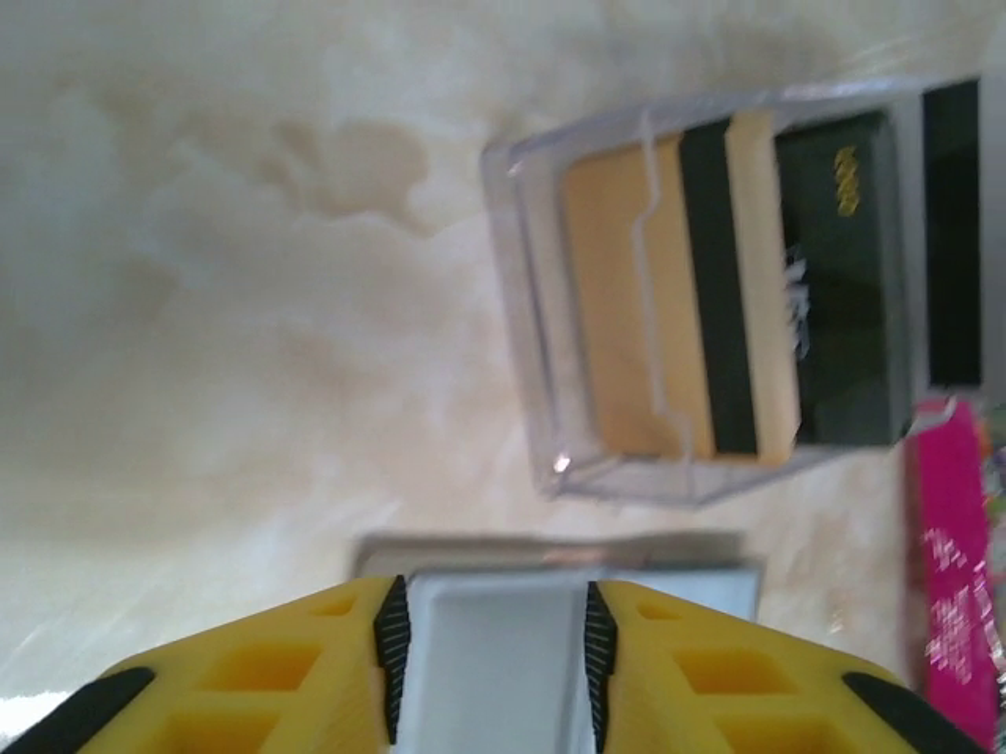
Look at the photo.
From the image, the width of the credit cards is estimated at 5.8 centimetres.
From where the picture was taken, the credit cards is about 15.8 centimetres away.
